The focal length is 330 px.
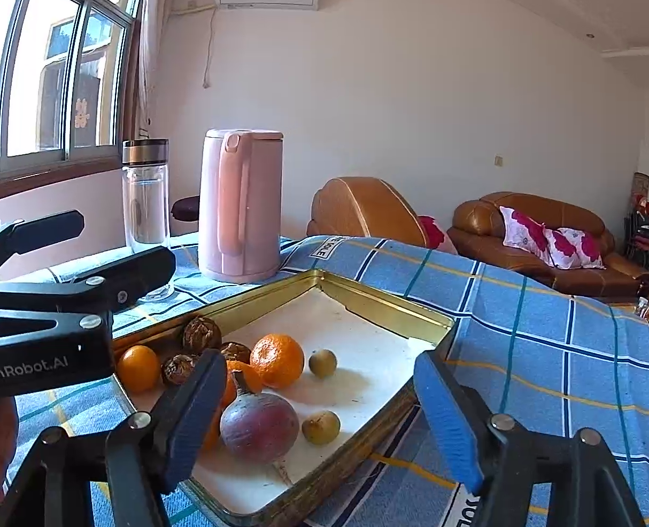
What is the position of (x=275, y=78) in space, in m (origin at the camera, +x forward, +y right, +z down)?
(2.201, -0.371, -1.412)

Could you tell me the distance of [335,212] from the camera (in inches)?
65.39

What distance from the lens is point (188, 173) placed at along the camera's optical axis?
2.38 metres

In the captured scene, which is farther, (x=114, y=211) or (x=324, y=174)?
(x=324, y=174)

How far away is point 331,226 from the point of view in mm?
1733

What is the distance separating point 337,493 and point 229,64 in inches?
105.38

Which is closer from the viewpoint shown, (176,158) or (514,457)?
(514,457)

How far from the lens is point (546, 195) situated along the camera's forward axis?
267.8 cm

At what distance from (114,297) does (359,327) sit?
30.7cm

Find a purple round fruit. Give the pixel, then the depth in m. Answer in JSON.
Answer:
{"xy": [260, 425], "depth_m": 0.176}

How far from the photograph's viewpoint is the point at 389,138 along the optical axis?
8.006 ft

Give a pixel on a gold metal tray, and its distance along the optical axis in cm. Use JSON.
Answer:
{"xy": [358, 288], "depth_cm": 39.6}

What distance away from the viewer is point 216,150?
427mm

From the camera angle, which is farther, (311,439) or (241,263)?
(241,263)

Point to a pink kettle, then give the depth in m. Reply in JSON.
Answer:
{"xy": [243, 205], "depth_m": 0.424}

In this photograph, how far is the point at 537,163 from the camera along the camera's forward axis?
2577 mm

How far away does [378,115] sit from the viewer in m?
2.37

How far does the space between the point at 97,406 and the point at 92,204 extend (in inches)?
64.83

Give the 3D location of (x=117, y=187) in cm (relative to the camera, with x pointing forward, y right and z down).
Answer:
(164.3, -123.5, -46.2)

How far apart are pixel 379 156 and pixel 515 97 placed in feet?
4.88

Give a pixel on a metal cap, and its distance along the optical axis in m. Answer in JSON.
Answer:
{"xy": [146, 152], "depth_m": 0.348}
